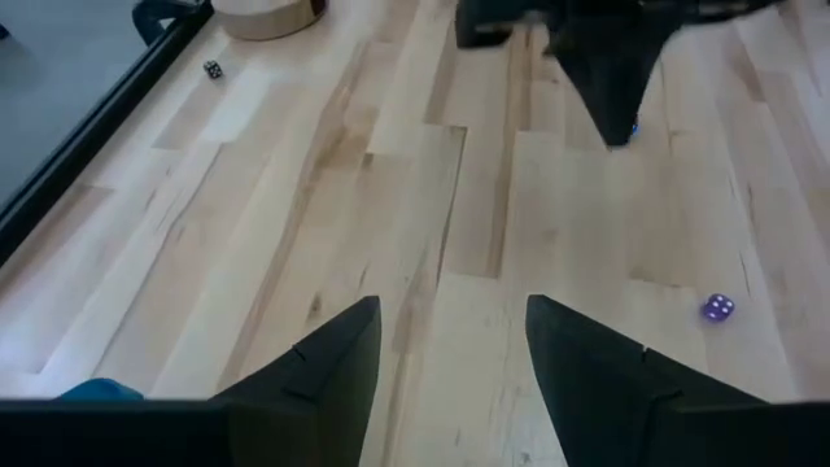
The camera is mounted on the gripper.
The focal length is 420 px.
fingertips to the purple die at pixel (719, 306) (cm): 24.0
